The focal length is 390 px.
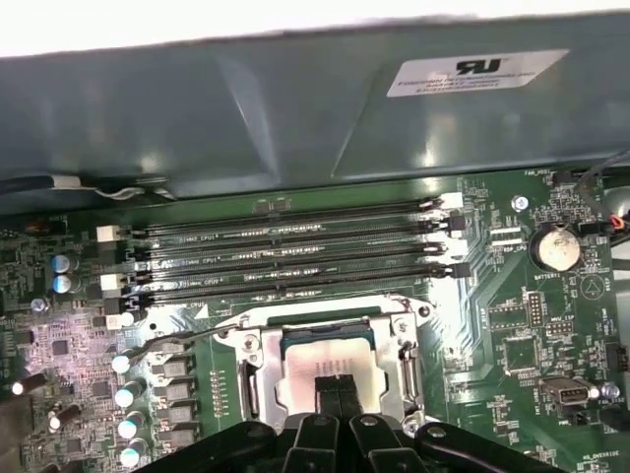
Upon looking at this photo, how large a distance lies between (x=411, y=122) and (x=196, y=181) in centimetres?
9.4

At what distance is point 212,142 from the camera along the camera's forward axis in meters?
0.108

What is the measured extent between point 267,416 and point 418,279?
0.093 meters

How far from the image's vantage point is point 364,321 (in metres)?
0.178

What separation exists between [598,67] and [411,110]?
1.48 inches

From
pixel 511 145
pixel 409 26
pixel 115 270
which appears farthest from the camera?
pixel 115 270

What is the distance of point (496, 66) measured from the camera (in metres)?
0.072

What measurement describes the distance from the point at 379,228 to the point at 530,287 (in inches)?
3.11

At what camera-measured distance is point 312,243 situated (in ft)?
0.594

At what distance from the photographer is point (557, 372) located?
18.7 centimetres

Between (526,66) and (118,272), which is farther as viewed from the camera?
(118,272)

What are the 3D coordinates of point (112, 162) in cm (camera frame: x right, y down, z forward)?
(-6.3, -2.5, 12.2)

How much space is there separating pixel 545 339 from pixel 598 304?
0.031m

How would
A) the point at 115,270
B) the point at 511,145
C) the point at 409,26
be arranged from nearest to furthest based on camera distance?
the point at 409,26, the point at 511,145, the point at 115,270

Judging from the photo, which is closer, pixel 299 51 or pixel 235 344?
pixel 299 51

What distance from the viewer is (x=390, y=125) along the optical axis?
0.340ft

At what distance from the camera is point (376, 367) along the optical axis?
176mm

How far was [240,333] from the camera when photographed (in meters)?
0.176

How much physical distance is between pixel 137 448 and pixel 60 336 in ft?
0.202

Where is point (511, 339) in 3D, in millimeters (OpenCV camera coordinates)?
(95, 47, 186)

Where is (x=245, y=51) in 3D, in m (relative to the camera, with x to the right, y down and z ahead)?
(-0.011, -0.030, 0.061)

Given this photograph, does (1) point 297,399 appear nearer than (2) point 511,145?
No

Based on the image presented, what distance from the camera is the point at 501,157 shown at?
159mm
